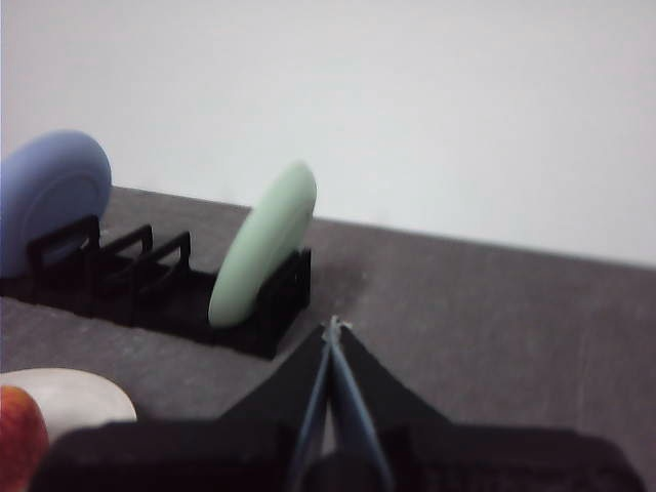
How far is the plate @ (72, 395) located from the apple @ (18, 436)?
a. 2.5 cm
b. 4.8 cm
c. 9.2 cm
c. 9.2 cm

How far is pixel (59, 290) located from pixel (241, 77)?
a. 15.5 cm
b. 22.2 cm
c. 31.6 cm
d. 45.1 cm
d. 45.1 cm

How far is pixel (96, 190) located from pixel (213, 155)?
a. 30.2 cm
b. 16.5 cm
a. 30.2 cm

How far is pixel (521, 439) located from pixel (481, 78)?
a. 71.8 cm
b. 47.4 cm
a. 71.8 cm

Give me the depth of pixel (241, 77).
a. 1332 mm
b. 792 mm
b. 792 mm

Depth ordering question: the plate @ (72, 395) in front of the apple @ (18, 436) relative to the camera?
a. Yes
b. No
b. No

